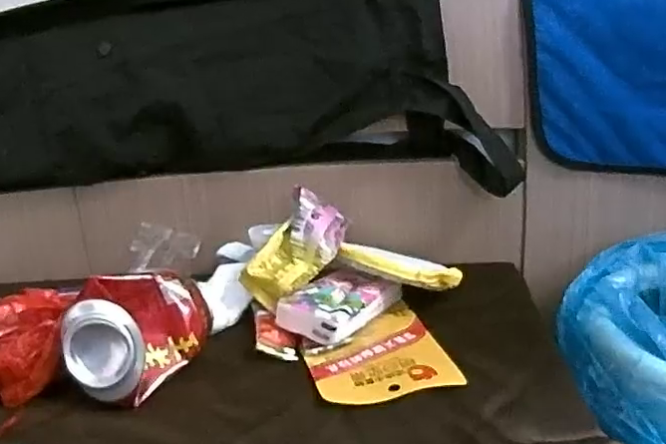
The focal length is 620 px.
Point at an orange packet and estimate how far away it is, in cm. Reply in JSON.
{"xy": [381, 366], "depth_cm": 41.5}
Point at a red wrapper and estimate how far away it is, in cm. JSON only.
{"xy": [7, 346], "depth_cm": 38.3}
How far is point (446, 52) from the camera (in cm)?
48.6
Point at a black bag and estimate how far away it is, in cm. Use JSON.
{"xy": [142, 82], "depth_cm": 51.9}
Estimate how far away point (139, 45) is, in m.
0.51
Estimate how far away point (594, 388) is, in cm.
39.4
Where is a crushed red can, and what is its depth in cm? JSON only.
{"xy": [132, 336], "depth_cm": 37.5}
